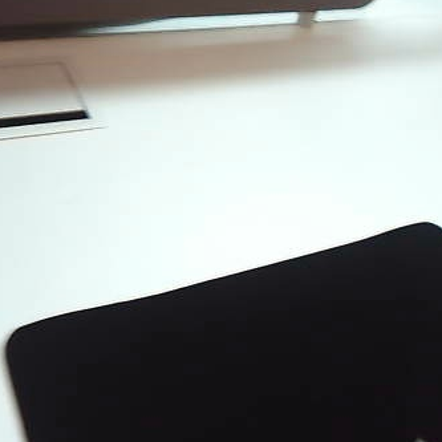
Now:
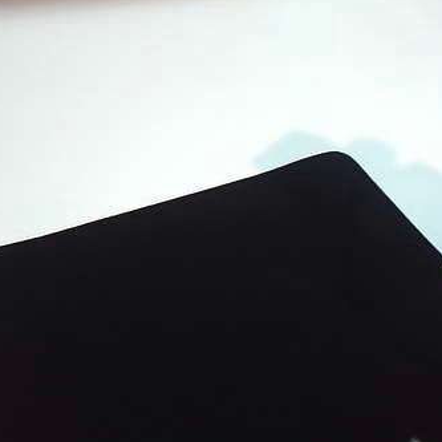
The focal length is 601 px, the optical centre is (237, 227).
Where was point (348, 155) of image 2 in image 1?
[437, 225]
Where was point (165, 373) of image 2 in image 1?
[271, 426]
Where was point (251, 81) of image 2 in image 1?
[346, 156]
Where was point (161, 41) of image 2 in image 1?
[263, 120]
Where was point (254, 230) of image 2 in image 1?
[351, 295]
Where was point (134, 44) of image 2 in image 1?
[239, 123]
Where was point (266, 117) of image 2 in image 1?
[360, 189]
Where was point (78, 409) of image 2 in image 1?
out of view
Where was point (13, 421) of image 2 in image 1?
out of view
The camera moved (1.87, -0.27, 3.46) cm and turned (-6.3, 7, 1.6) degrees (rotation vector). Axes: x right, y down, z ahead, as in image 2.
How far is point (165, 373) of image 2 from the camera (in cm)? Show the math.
Match in image 1: (271, 426)
Lens distortion: small
Without the rotation = (271, 426) rotated by (6.3, -7, -1.6) degrees = (202, 355)
Parallax in x = 202 − 165 = 37 px
Pixels from centre = 202 − 237 = -35 px
Depth = (focal length × move right − pixels from centre × move ahead) ÷ parallax = (601 × 1.87 − (-35) × 3.46) ÷ 37 = (1123.87 − (-121.1)) ÷ 37 = 1244.97 ÷ 37 = 33.6 cm
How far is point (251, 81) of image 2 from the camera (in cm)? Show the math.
Match in image 1: (346, 156)
Lens distortion: small
Without the rotation = (346, 156) rotated by (6.3, -7, -1.6) degrees = (270, 87)
Parallax in x = 270 − 251 = 19 px
Pixels from centre = 270 − 237 = 33 px
Depth = (focal length × move right − pixels from centre × move ahead) ÷ parallax = (601 × 1.87 − 33 × 3.46) ÷ 19 = (1123.87 − 114.18) ÷ 19 = 1009.69 ÷ 19 = 53.1 cm
